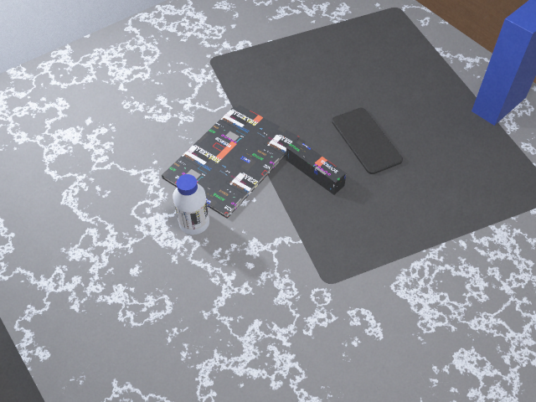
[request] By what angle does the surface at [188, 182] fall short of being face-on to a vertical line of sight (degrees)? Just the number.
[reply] 0
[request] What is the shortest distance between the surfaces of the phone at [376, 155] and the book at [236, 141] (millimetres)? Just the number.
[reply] 71
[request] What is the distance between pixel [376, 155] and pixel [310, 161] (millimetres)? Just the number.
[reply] 124
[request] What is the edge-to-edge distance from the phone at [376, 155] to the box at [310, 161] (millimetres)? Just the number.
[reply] 49
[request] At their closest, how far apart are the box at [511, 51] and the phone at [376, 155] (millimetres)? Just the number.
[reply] 175
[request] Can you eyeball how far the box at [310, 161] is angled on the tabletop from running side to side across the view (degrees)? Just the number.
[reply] 44
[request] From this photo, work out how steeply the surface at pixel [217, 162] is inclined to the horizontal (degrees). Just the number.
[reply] 0
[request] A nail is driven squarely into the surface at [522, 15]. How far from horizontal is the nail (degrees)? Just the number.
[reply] 90
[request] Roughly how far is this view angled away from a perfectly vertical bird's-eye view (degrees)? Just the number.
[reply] 36
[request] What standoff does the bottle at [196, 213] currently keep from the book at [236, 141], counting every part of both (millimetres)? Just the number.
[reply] 11
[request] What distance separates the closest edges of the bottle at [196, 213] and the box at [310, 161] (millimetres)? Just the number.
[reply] 171
